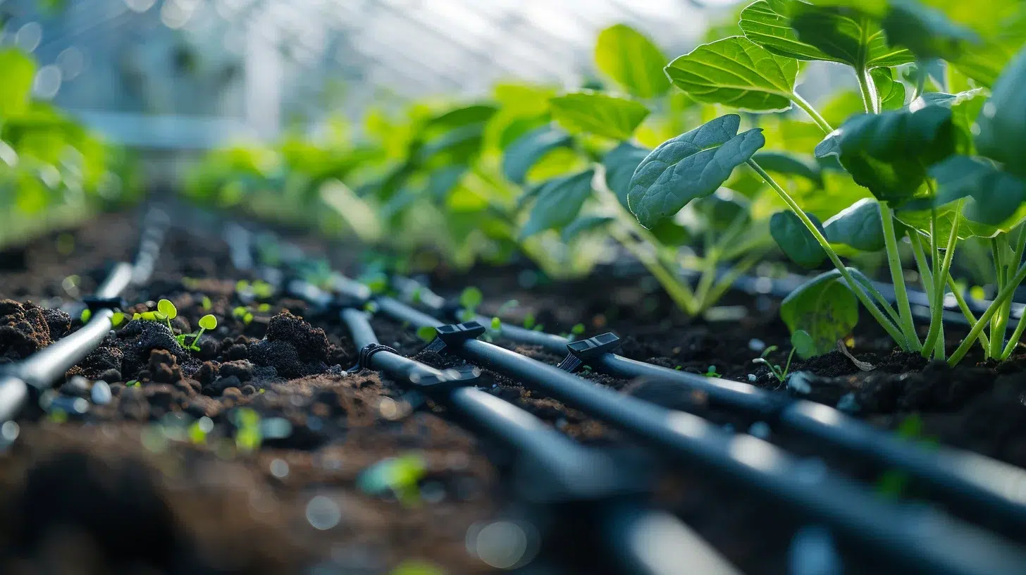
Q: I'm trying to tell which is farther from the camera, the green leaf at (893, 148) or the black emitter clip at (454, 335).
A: black emitter clip
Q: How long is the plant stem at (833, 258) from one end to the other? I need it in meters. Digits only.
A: 0.155
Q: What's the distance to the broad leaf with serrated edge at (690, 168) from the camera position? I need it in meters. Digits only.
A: 0.500
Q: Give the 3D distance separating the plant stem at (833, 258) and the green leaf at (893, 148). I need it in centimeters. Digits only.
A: 11.3
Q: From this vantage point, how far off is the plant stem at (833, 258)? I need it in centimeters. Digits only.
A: 53.2
